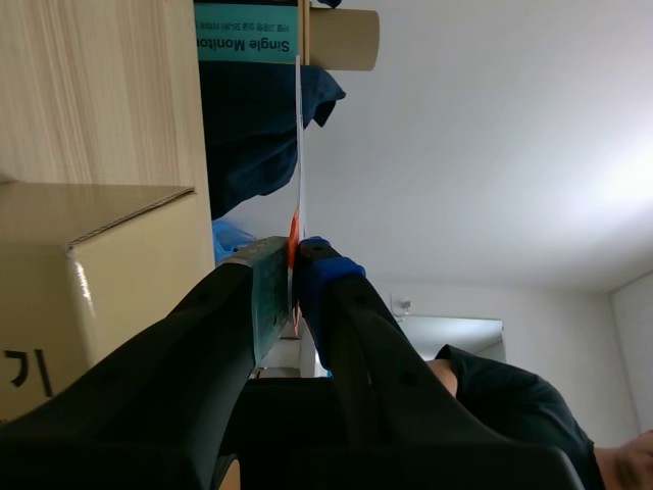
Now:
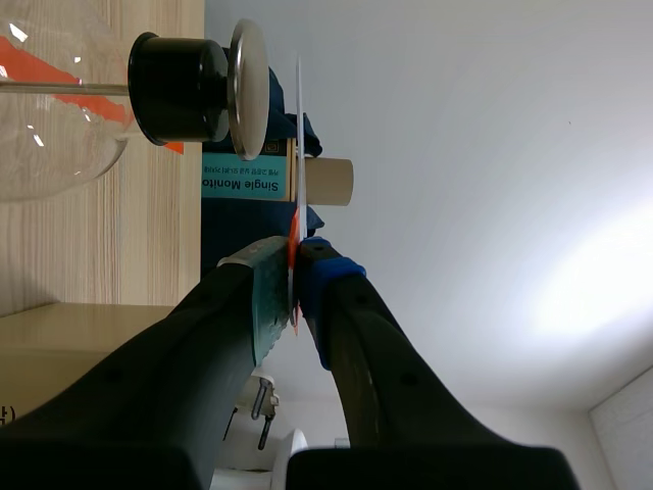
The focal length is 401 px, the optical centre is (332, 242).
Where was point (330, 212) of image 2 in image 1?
[353, 85]
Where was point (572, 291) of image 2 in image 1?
[618, 174]
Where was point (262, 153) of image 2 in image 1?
[268, 3]
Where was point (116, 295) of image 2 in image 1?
[98, 174]
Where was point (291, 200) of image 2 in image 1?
[305, 63]
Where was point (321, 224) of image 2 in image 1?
[342, 94]
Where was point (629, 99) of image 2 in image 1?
out of view
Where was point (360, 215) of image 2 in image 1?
[388, 88]
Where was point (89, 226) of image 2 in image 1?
[41, 86]
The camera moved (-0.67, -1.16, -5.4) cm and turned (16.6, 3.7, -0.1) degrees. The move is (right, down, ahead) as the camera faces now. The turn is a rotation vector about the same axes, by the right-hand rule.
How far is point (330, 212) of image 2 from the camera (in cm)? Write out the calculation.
Match in image 1: (353, 85)
Lens distortion: small
With the camera's turn undone = (353, 85) rotated by (-16.6, -3.7, 0.1) degrees = (327, 209)
Parallax in x = 327 - 330 = -3 px, too small to triangulate
Depth by eye ≈ 125.0 cm
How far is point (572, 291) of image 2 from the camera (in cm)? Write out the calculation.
Match in image 1: (618, 174)
Lens distortion: small
With the camera's turn undone = (618, 174) rotated by (-16.6, -3.7, 0.1) degrees = (579, 292)
Parallax in x = 579 - 572 = 7 px, too small to triangulate
Depth by eye ≈ 143.7 cm
